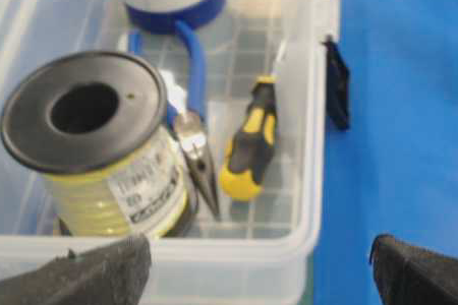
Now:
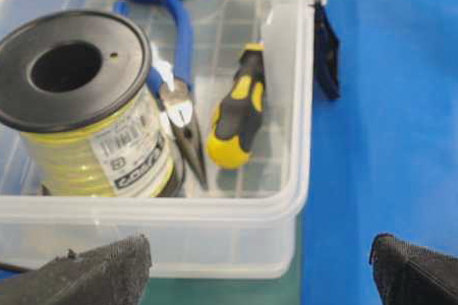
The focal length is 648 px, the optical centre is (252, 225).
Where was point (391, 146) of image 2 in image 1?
[400, 178]
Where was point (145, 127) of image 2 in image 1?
[160, 164]
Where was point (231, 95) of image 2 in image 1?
[244, 128]
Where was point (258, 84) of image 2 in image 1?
[269, 117]
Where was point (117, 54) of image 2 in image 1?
[134, 95]
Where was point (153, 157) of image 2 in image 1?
[167, 191]
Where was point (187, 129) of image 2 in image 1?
[201, 161]
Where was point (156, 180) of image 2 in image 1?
[170, 213]
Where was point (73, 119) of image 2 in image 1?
[90, 160]
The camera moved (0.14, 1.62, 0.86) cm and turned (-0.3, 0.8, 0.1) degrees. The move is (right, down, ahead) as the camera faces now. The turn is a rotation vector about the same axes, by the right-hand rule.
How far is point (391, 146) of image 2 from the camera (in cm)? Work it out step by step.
Match in image 1: (400, 178)
Lens distortion: small
With the camera's turn undone = (400, 178) rotated by (0.3, -0.8, -0.1) degrees = (390, 174)
Disparity in y = 174 - 146 = 28 px
Pixels from centre = 174 - 225 = -51 px
Depth = (focal length · move down - pixels from centre · move ahead) / disparity = (648 · 1.62 - (-51) · 0.86) / 28 = (1049.76 - (-43.86)) / 28 = 1093.62 / 28 = 39.1 cm
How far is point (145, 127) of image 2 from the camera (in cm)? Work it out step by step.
Match in image 1: (160, 164)
Lens distortion: small
With the camera's turn undone = (160, 164) rotated by (0.3, -0.8, -0.1) degrees = (151, 161)
Disparity in y = 161 - 127 = 34 px
Pixels from centre = 161 - 225 = -64 px
Depth = (focal length · move down - pixels from centre · move ahead) / disparity = (648 · 1.62 - (-64) · 0.86) / 34 = (1049.76 - (-55.04)) / 34 = 1104.8 / 34 = 32.5 cm
